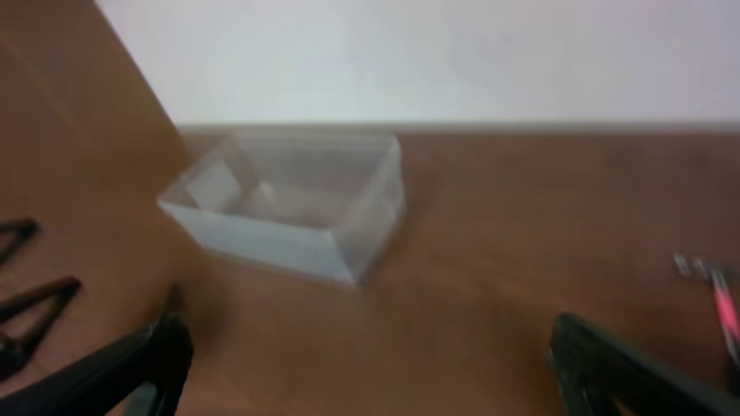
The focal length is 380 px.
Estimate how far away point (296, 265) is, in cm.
48.2
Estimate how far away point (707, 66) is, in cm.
46.3
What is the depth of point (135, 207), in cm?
72.4
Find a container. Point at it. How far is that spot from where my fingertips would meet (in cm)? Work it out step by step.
Where the fingertips would meet: pixel (365, 344), depth ≈ 9.5 cm
Container: pixel (289, 202), depth ≈ 59.5 cm
Ahead = object depth - fingertip depth = 59.5 - 9.5 = 50.0 cm
Right of the fingertips ≈ -12.1 cm
Down from the fingertips ≈ -4.1 cm
Distance = √(ahead² + right² + down²) = √(50.0² + (-12.1)² + (-4.1)²) = 51.6 cm
